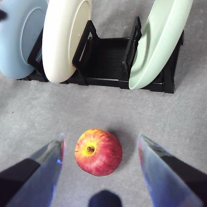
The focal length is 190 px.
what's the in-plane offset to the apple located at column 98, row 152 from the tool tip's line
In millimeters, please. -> left by 4 mm / down by 92 mm
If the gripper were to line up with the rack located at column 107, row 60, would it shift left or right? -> right
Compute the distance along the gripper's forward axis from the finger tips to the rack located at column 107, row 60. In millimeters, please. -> 313 mm
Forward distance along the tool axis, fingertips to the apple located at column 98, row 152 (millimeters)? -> 116 mm
